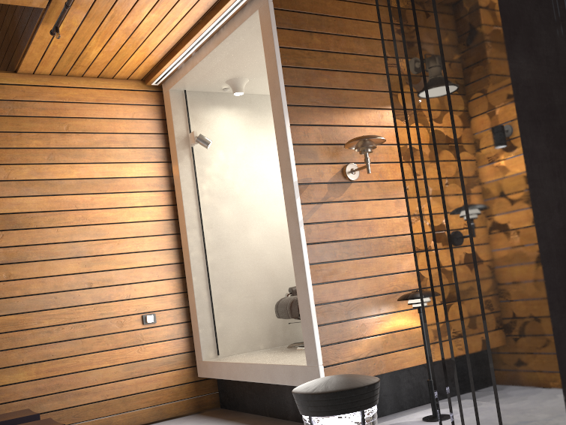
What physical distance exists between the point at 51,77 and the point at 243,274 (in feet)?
7.82

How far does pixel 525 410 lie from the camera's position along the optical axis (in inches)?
66.8

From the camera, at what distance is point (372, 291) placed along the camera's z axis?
4.56 metres

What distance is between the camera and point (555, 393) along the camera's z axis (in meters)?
1.77

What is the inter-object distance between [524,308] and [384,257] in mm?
2903

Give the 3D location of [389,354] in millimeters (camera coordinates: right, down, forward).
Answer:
(736, 982, 4536)

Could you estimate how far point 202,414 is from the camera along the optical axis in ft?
19.1

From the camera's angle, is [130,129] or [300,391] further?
[130,129]

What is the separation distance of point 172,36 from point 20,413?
9.87 ft

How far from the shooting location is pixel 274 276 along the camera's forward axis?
633cm

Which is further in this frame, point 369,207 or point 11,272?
point 11,272

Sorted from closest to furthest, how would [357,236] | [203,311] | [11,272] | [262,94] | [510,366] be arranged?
[510,366] → [357,236] → [11,272] → [203,311] → [262,94]

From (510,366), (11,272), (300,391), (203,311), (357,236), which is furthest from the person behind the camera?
(203,311)

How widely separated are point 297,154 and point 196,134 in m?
1.85

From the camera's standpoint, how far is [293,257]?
4.43 meters

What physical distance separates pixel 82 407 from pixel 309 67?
326 centimetres

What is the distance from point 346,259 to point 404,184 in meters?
2.60

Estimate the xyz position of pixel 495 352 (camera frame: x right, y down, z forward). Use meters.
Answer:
(0.55, 0.36, 1.68)

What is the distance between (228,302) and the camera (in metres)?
6.04

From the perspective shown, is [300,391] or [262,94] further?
[262,94]

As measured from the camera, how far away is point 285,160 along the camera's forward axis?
4.44 metres

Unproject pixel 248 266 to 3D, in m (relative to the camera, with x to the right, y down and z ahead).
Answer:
(-0.32, 0.50, 6.21)

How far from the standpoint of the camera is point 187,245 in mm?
5949
